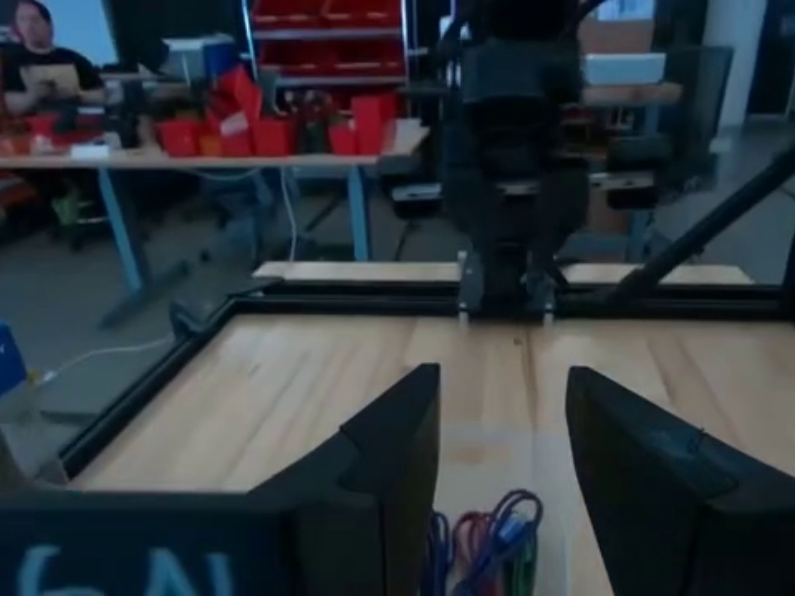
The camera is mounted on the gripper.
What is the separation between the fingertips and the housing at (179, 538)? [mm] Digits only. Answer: 81
